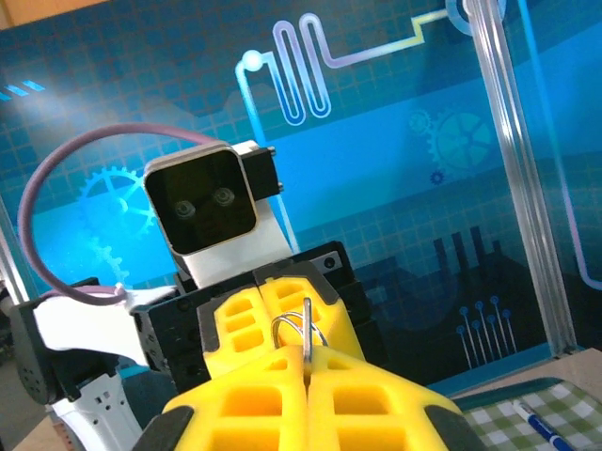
Report the depth value at the spot at (76, 189). In millimeters, please. 713 mm.
Could you estimate how far the spot at (586, 35) is from the camera? In millimeters, please. 578 mm.
Please give distance of the spot at (76, 189) from the spot at (167, 318). In millimeters, please. 673 mm.
At what distance from the camera does the spot at (101, 63) appear? In millimeters, please. 698 mm.
